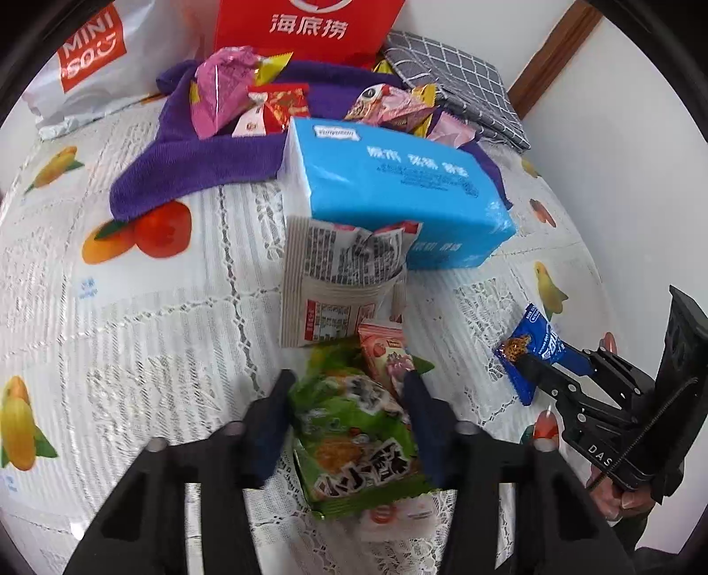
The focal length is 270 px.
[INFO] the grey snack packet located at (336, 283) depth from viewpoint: 12.5 centimeters
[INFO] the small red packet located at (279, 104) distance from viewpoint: 16.0 centimeters
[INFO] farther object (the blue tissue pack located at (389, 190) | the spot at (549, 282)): the spot at (549, 282)
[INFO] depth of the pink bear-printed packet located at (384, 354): 13.1 centimeters
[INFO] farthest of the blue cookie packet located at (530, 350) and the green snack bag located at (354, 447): the blue cookie packet
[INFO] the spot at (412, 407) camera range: 9.3 centimeters
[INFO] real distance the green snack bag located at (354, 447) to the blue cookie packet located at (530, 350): 15.3 centimeters
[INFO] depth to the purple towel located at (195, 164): 14.2 centimeters
